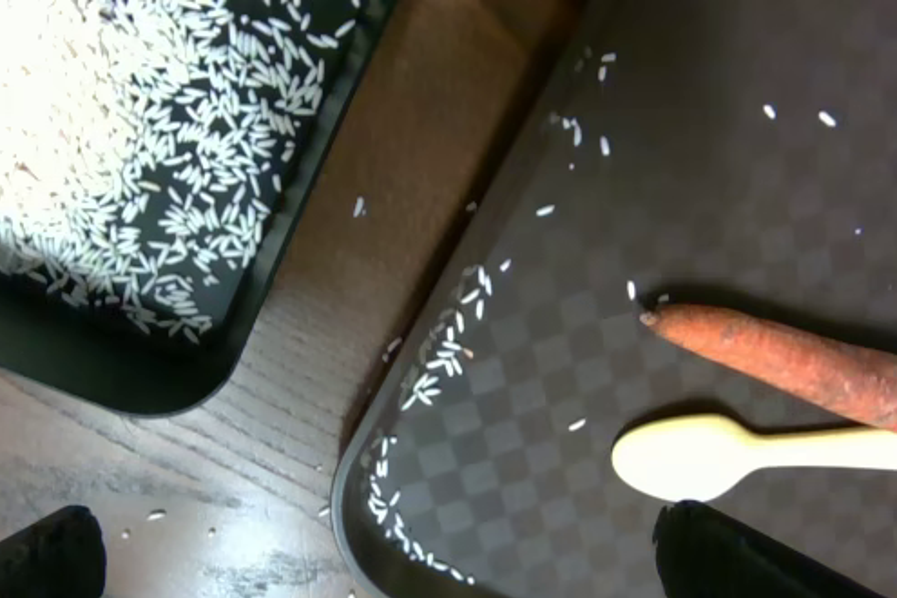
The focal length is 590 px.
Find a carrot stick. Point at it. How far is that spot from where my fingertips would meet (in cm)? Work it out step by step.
Where the fingertips would meet: at (370, 536), depth ≈ 9.5 cm
Carrot stick: at (881, 388), depth ≈ 20.9 cm
Forward = object depth - fingertip depth = 20.9 - 9.5 = 11.4 cm
Right of the fingertips ≈ 18.2 cm
Down from the fingertips ≈ -1.2 cm
Straight-line distance = √(forward² + right² + down²) = √(11.4² + 18.2² + (-1.2)²) = 21.5 cm
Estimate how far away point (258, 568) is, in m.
0.217
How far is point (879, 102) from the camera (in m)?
0.196
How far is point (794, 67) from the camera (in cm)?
19.1
